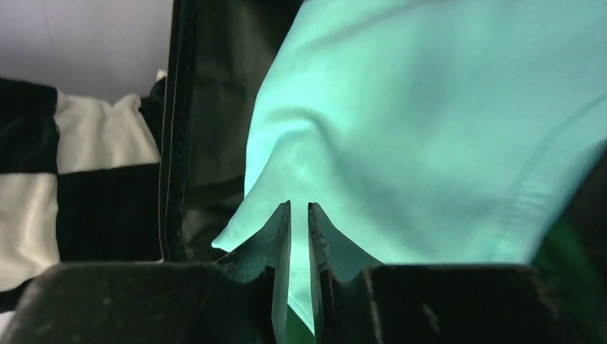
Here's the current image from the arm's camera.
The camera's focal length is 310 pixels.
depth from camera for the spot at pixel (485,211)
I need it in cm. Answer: Depth: 15.8 centimeters.
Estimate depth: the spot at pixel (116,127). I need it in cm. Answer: I'd estimate 46.4 centimeters.
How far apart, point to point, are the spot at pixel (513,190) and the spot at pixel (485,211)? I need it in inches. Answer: About 0.6 inches apart.
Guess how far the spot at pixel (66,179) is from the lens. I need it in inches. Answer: It's about 15.7 inches away.
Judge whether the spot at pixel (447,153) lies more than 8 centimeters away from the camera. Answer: Yes.
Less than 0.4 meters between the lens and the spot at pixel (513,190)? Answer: Yes.
